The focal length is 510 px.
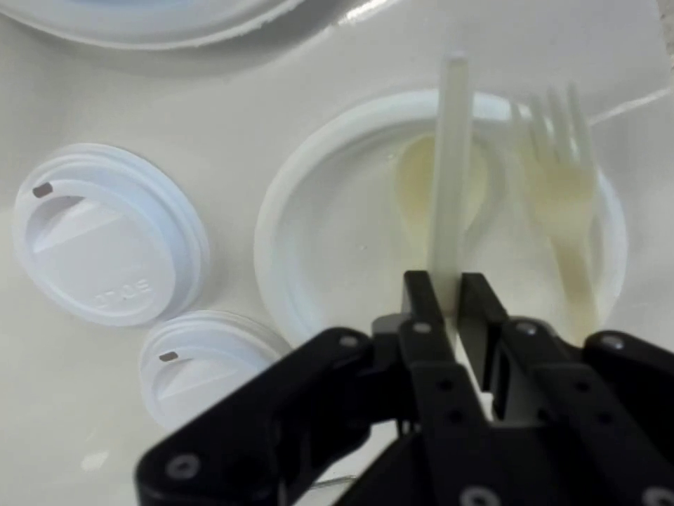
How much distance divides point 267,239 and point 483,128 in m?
0.10

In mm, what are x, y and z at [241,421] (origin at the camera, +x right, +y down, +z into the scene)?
(-17, 31, 94)

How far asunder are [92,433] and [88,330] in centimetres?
8.4

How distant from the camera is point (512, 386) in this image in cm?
11.9

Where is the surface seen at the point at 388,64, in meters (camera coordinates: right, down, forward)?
(0.019, -0.070, 0.190)

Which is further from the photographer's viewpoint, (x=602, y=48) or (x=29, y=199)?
(x=29, y=199)

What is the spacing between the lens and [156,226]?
0.22 metres

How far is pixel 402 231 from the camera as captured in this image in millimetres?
215

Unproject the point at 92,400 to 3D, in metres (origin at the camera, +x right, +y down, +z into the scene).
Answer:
(-0.144, 0.087, 0.307)

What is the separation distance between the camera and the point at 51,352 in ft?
0.96

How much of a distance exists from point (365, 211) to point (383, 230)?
0.037 feet

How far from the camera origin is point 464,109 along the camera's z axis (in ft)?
0.53

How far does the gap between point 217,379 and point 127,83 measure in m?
0.14

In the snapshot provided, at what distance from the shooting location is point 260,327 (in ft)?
0.84

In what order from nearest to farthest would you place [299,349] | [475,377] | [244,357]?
[299,349]
[475,377]
[244,357]

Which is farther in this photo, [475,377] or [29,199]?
[29,199]

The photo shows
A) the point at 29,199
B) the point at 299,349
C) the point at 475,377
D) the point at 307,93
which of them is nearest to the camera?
the point at 299,349

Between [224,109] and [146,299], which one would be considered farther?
[146,299]

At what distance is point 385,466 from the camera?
3.41 inches

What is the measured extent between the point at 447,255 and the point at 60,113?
171 millimetres

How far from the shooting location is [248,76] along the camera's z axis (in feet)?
0.66

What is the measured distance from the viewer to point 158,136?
0.22 m
